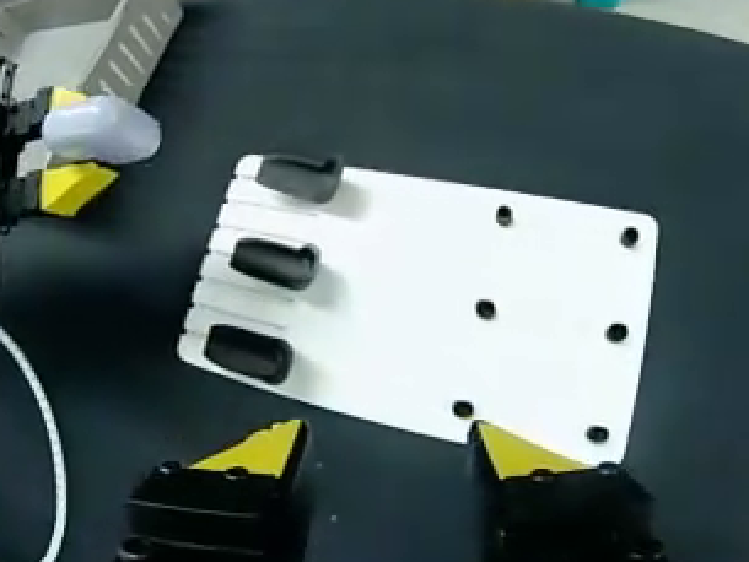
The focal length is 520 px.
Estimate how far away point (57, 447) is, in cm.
33.6
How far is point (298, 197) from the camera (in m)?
0.338
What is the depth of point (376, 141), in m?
0.370
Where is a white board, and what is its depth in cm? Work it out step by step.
Position in the image: (394, 339)
Edge pixels: (398, 427), (439, 182)
Span in pixels = √((439 − 398)² + (427 − 182)²) = 248 px
Real span ≈ 15.7 cm
Distance from the camera = focal length × real span / span in pixels = 520 × 15.7 / 248 = 32.9 cm
